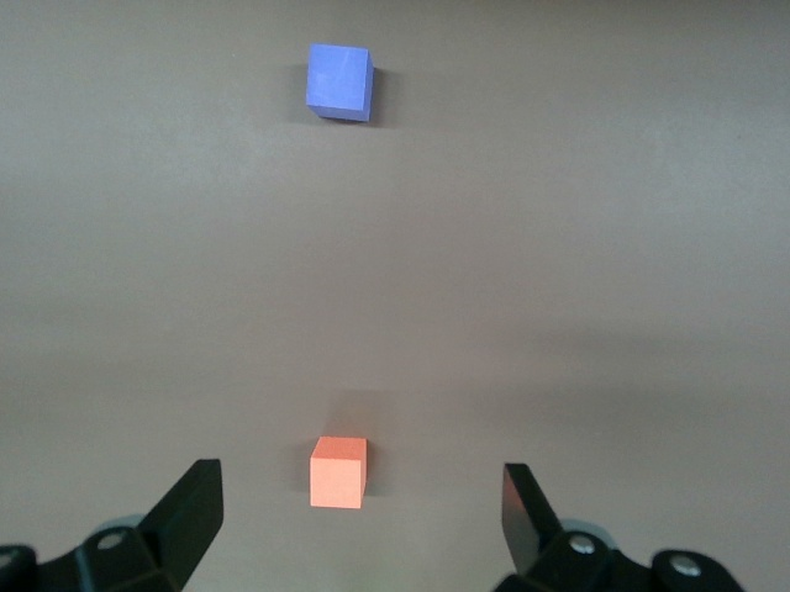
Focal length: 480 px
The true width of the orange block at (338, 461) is 2.6 in.
